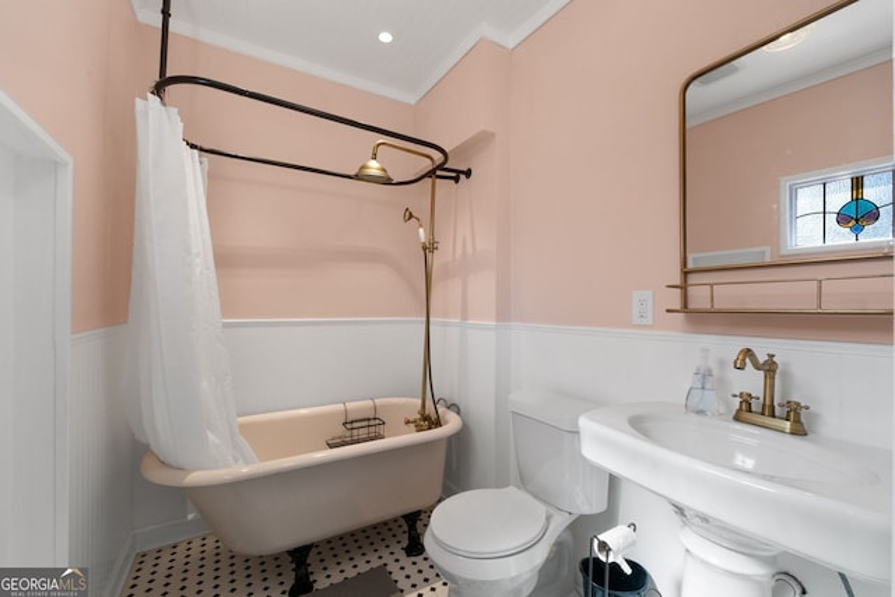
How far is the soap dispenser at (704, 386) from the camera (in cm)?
113.2
